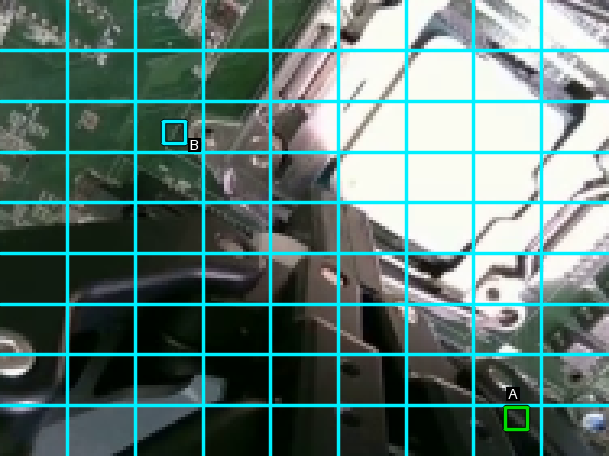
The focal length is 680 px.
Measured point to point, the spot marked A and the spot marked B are 10cm apart.
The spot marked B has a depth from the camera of 16cm.
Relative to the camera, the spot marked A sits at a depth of 11cm.
